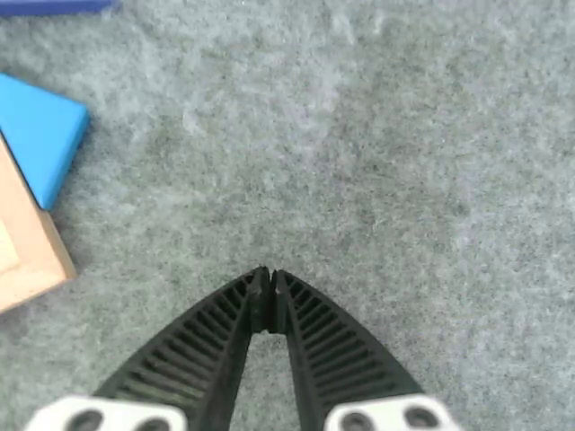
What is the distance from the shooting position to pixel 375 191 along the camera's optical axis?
5.92 inches

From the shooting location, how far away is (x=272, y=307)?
4.97 inches

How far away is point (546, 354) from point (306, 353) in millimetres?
117

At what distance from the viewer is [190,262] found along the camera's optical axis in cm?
13.7

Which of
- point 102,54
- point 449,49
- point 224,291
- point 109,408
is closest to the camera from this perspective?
point 109,408

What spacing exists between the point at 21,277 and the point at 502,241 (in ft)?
0.55

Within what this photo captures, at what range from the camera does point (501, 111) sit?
0.16 meters

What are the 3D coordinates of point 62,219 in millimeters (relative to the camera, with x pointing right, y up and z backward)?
(-72, -3, -132)

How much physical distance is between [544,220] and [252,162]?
0.382 ft

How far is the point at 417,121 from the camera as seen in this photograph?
0.508 ft

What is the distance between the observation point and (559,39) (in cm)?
16.8

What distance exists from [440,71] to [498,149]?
0.04m

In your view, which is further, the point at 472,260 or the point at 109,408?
the point at 472,260

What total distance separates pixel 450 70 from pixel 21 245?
161 millimetres

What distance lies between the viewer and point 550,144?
164 millimetres

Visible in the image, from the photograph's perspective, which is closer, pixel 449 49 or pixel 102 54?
pixel 102 54

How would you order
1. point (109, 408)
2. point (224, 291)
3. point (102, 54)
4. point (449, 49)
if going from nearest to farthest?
point (109, 408) → point (224, 291) → point (102, 54) → point (449, 49)

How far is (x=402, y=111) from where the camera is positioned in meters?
0.15

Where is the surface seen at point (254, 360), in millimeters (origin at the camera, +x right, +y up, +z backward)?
(-10, -50, -136)

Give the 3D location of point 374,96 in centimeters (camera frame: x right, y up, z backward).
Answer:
(3.4, 4.3, -15.3)

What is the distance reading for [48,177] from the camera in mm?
126

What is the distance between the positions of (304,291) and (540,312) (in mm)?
103
